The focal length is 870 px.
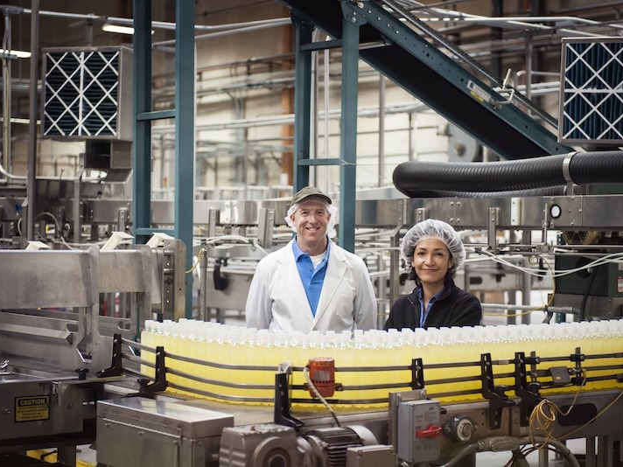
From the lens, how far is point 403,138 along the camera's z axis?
1155cm

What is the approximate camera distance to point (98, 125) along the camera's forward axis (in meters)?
4.97

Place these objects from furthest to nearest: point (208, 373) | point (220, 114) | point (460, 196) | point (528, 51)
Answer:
point (220, 114) → point (528, 51) → point (460, 196) → point (208, 373)

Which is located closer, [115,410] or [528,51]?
[115,410]

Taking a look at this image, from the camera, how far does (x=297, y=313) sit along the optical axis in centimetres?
304

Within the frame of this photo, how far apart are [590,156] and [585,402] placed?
1.56 meters

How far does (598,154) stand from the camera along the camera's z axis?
11.8 ft

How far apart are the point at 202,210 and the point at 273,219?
26.8 inches

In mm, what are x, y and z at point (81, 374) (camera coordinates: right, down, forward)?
(-604, 372, 2291)

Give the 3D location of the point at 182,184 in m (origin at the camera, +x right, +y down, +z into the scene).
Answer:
(-0.54, -0.21, 3.61)

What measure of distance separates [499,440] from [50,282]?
122 centimetres

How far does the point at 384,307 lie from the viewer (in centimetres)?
770

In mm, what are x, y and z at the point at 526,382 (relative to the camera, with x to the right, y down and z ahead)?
(543, 377, 2196)

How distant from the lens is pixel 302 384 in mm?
1967

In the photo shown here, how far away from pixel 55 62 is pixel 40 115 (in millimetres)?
332

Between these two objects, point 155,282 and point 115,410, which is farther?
point 155,282

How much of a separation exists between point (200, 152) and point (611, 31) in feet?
18.8

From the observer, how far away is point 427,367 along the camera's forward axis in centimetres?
203

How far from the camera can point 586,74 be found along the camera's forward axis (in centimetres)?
398

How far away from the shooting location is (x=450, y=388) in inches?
84.0

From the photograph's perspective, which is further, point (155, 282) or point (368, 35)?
point (368, 35)

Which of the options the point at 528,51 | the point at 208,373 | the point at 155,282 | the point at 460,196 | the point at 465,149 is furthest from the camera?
the point at 465,149

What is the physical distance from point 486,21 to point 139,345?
4.51m
